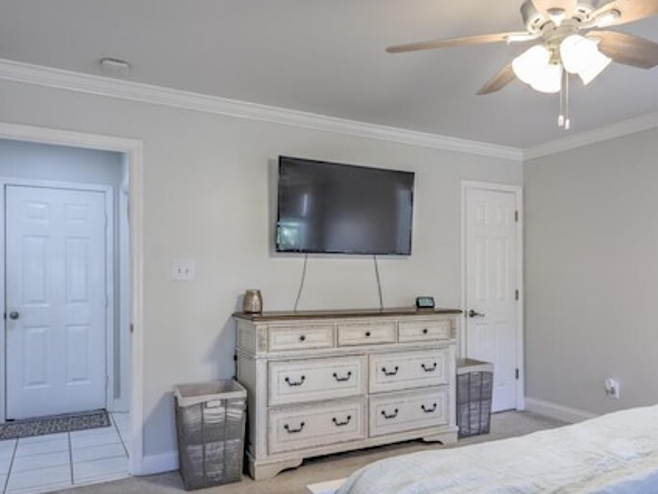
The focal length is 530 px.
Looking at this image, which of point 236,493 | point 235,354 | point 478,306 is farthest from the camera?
point 478,306

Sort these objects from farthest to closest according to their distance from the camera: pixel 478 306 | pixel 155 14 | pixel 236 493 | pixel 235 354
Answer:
pixel 478 306, pixel 235 354, pixel 236 493, pixel 155 14

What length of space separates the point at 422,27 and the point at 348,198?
1.56 metres

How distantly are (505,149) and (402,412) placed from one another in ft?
8.25

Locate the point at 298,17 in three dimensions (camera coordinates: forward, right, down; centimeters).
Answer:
(245, -13, -103)

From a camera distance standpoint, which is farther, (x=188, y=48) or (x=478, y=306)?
(x=478, y=306)

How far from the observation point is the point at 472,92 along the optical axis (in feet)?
10.9

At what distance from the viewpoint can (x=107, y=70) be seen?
10.4 feet

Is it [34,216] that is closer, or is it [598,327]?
[598,327]

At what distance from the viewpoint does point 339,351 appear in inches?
135

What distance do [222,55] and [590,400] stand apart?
3625mm

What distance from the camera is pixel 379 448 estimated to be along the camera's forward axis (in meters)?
3.68

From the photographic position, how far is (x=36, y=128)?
3.22m

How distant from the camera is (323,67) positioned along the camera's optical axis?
3009mm

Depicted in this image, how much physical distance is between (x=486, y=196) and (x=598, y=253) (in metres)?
1.06

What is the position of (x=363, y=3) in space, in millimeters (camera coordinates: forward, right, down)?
(2292, 155, -1032)

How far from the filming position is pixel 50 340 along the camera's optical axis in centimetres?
476

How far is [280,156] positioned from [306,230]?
545mm

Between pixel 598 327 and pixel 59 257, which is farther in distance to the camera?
pixel 59 257

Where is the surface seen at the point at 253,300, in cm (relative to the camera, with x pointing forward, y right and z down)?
(355, -48, 35)

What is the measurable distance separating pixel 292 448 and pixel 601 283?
264 cm

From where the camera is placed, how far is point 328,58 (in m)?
2.88

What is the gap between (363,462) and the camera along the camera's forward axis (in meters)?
3.42
